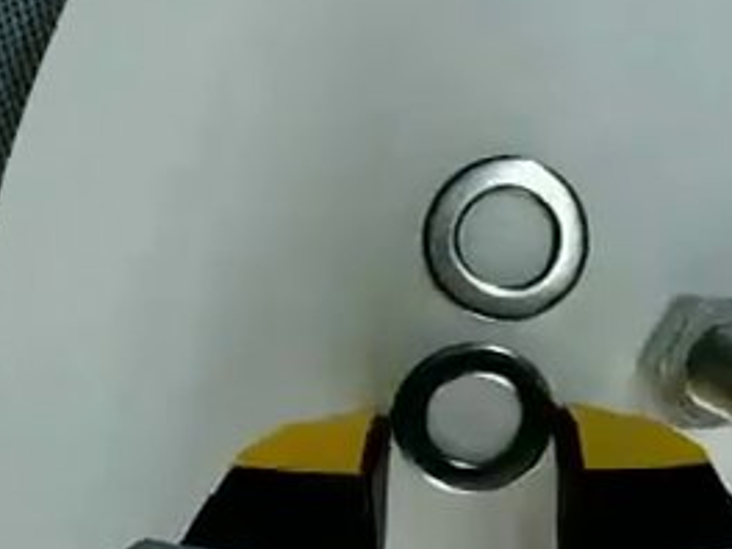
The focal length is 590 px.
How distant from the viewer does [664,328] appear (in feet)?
0.40

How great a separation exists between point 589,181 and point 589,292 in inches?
1.00

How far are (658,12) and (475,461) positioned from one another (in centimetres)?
11.7

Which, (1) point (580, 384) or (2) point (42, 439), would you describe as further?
(2) point (42, 439)

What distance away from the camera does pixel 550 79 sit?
0.12m

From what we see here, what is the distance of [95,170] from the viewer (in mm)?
143

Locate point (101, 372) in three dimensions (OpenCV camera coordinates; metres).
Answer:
(-0.071, 0.029, 0.145)

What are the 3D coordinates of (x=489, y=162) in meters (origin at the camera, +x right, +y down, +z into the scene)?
(0.028, -0.025, 0.127)

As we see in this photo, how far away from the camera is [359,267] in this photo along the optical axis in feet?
0.44

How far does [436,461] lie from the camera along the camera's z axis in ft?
0.43

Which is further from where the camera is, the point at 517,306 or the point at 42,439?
the point at 42,439

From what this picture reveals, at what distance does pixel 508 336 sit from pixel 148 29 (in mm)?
120

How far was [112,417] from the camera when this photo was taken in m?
0.14

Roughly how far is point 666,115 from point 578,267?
1.66 inches

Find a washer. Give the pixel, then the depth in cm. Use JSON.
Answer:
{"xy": [472, 417], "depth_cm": 13.0}

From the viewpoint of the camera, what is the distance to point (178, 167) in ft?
0.46

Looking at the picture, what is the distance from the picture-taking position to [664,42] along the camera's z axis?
119 mm
